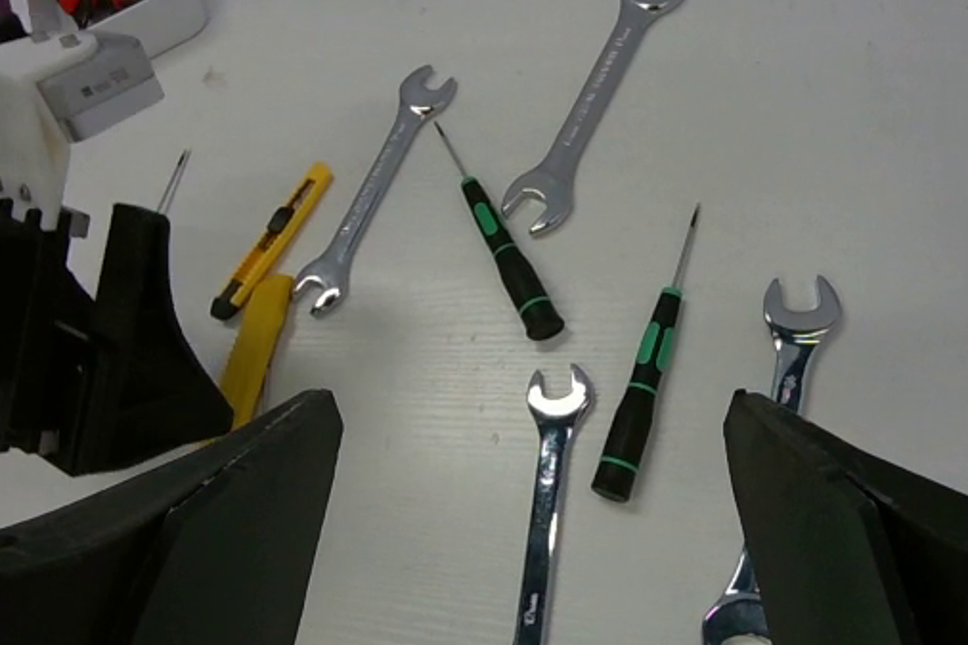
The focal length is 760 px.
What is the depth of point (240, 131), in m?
0.445
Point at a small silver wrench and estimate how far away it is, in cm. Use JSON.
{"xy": [544, 546], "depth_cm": 31.3}
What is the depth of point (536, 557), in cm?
31.2
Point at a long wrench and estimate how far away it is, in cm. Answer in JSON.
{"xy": [601, 85], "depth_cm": 39.9}
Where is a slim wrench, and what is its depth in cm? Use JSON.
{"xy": [375, 182], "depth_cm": 40.6}
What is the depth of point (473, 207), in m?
0.377
